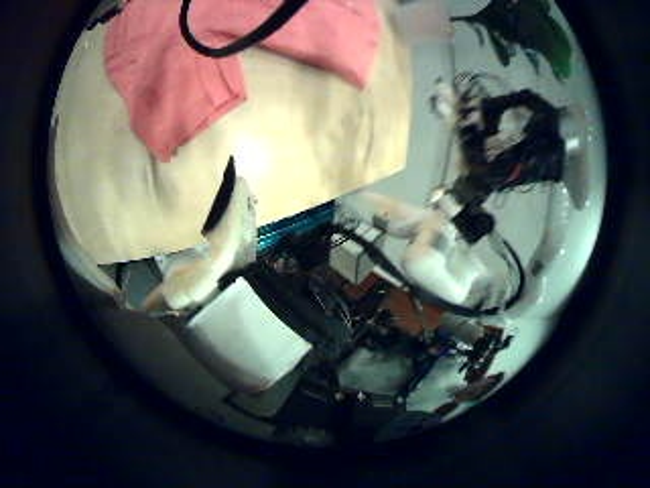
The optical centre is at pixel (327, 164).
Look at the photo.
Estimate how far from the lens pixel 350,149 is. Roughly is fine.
about 15 inches
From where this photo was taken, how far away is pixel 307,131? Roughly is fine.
about 11 inches
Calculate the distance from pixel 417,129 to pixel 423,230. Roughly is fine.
about 36 inches
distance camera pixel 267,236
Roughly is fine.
about 13 inches
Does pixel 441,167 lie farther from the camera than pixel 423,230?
yes
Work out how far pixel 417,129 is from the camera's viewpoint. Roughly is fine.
about 39 inches
